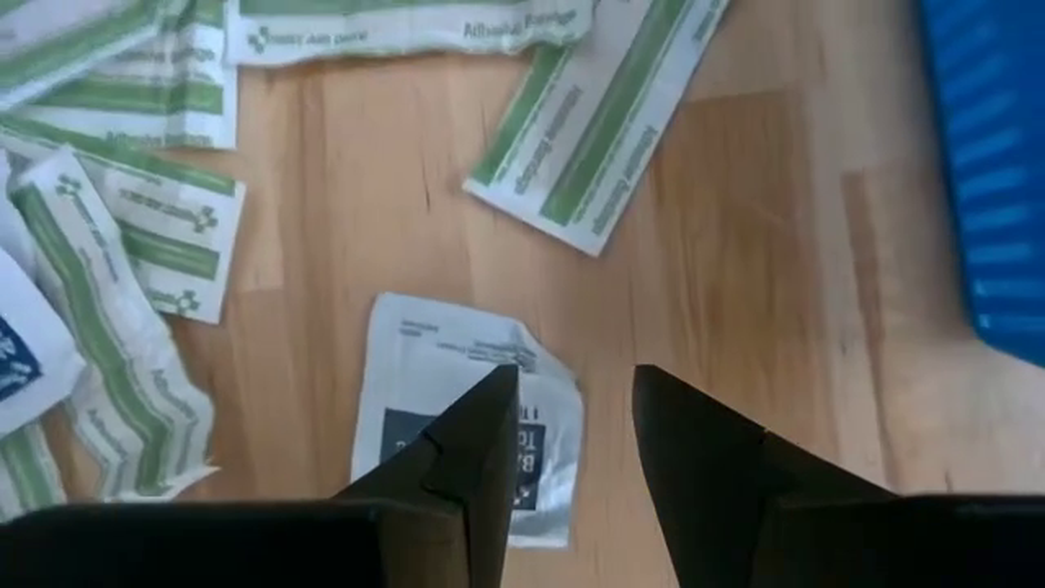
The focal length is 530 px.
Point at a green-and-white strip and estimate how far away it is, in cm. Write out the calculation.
Pixel: (557, 173)
Edge pixels: (536, 63), (662, 130)
Size in the image = sqrt((662 - 536)^2 + (130 - 63)^2) = 143 px
True size ≈ 3.4 cm
Distance from the camera = focal length * true size / size in the image = 530 * 3.4 / 143 = 12.6 cm
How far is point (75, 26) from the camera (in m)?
0.127
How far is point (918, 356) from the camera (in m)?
0.123
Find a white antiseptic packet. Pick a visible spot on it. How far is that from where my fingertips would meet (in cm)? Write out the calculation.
Where the fingertips would meet: pixel (583, 383), depth ≈ 10.9 cm
White antiseptic packet: pixel (284, 31), depth ≈ 12.7 cm
Ahead = object depth - fingertip depth = 12.7 - 10.9 = 1.8 cm
Right of the fingertips ≈ -7.0 cm
Down from the fingertips ≈ -8.2 cm
Distance = sqrt(ahead^2 + right^2 + down^2) = sqrt(1.8^2 + (-7.0)^2 + (-8.2)^2) = 10.9 cm
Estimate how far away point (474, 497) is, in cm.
6.1
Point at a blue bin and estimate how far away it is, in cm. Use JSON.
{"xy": [985, 33], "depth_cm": 10.0}
